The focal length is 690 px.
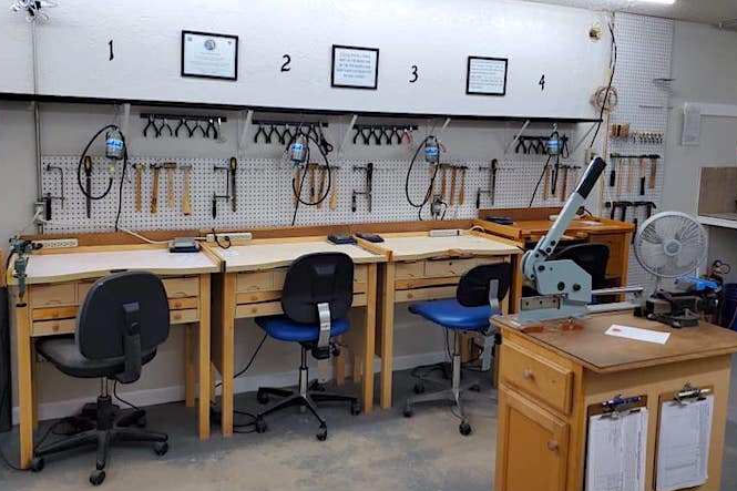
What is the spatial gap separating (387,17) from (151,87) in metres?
1.46

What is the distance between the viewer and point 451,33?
431 centimetres

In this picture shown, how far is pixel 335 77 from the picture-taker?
158 inches

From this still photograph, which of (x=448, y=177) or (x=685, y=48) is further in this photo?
(x=685, y=48)

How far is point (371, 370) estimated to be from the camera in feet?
12.1

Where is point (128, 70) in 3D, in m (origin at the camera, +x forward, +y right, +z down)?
(3.51, -1.24, -0.90)

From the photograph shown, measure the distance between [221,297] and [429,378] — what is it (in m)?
1.54

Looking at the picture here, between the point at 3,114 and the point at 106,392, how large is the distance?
4.70 ft

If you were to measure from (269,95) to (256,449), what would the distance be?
190cm

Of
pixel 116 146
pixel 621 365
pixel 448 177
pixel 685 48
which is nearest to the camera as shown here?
pixel 621 365

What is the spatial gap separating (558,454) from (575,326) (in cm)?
47

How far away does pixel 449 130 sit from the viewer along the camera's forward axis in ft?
14.4

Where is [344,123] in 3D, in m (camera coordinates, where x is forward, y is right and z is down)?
(4.07, -0.14, -0.72)

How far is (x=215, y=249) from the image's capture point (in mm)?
3559

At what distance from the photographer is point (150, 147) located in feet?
11.9

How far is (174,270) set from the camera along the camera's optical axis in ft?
10.2

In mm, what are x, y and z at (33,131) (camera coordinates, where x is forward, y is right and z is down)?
(3359, -1649, -562)

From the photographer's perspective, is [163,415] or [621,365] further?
[163,415]

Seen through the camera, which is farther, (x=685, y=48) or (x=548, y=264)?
(x=685, y=48)

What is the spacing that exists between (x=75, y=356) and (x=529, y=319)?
1.87m

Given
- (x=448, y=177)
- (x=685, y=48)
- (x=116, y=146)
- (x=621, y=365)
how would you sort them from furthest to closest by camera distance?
(x=685, y=48) → (x=448, y=177) → (x=116, y=146) → (x=621, y=365)

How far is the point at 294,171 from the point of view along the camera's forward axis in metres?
3.98

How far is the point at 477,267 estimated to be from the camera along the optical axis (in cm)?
346
